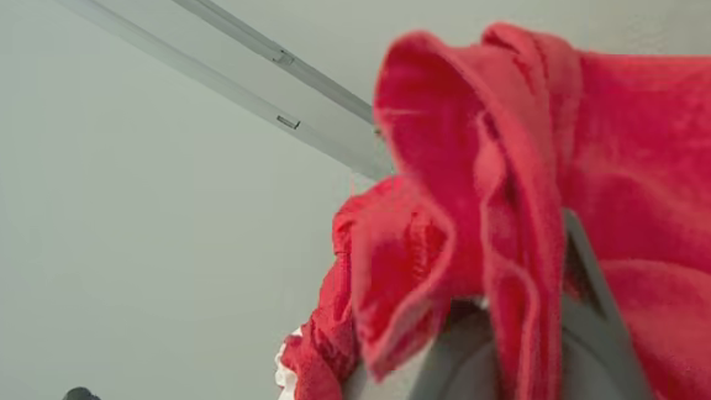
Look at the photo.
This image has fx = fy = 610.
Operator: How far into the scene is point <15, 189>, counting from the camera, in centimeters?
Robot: about 96.2 cm
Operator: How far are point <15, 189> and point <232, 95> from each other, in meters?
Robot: about 0.322 m
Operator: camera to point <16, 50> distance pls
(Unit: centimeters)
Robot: about 98.0 cm
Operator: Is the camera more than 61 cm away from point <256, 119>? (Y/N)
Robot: Y
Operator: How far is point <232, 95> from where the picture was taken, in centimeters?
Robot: about 106.8 cm
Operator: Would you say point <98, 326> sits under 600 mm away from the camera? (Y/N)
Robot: N
